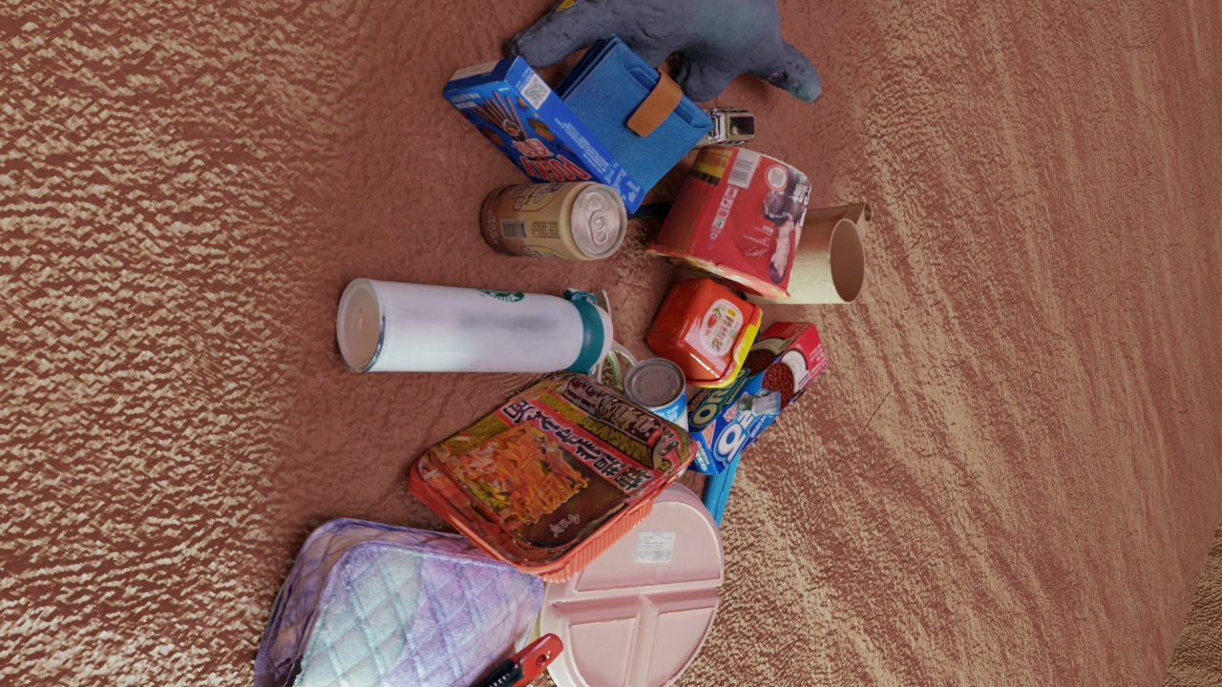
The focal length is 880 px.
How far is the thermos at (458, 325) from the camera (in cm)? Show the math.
Opposite edges: (336, 326), (614, 328)
True size across the view: about 21.7 cm
Apparent size = sqrt((614 - 336)^2 + (328 - 326)^2) = 278 px
Depth = focal length * true size / apparent size = 880 * 21.7 / 278 = 68.7 cm
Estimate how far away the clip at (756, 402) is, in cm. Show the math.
Opposite edges: (737, 402), (781, 403)
True size across the view: about 4.3 cm
Apparent size = sqrt((781 - 737)^2 + (403 - 402)^2) = 44 px
Depth = focal length * true size / apparent size = 880 * 4.3 / 44 = 86.0 cm
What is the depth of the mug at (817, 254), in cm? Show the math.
Opposite edges: (746, 295), (858, 295)
True size across the view: about 11.5 cm
Apparent size = 858 - 746 = 112 px
Depth = focal length * true size / apparent size = 880 * 11.5 / 112 = 90.4 cm
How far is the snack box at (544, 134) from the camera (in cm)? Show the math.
Opposite edges: (474, 65), (629, 211)
True size across the view: about 16.7 cm
Apparent size = sqrt((629 - 474)^2 + (211 - 65)^2) = 213 px
Depth = focal length * true size / apparent size = 880 * 16.7 / 213 = 69.0 cm
